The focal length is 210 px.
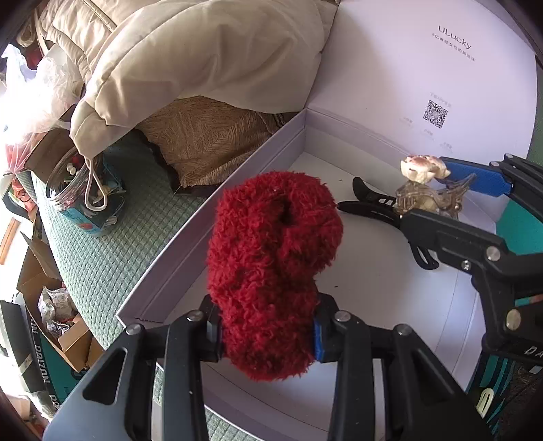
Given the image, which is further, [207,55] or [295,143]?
[295,143]

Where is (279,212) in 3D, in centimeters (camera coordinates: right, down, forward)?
(0.4, -0.4, 10.2)

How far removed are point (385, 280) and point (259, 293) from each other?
0.129 m

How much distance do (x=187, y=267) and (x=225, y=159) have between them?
0.370ft

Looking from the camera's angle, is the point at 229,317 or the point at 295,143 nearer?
the point at 229,317

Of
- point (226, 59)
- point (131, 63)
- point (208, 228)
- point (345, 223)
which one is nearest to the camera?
point (131, 63)

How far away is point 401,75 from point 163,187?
0.850 feet

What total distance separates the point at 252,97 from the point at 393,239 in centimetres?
17.2

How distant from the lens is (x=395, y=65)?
0.391ft

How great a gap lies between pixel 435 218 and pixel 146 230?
22.7 centimetres

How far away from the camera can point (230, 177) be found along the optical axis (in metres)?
0.137

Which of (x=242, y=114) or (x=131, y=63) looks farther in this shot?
(x=242, y=114)

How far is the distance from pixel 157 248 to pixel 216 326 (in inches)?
5.23

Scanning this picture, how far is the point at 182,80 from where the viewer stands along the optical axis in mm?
90

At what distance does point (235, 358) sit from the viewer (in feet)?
0.222

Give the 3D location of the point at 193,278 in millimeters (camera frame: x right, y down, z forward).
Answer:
(-61, 45, 152)

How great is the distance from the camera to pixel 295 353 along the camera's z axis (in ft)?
0.230

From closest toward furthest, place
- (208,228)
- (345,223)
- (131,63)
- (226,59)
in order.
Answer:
(131,63)
(226,59)
(208,228)
(345,223)

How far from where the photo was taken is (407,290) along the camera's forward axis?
0.489 feet

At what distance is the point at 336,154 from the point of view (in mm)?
199

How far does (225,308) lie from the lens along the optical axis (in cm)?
7.8

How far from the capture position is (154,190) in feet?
0.672

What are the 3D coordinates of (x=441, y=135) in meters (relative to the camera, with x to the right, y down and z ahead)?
(0.144, -0.072, 0.124)
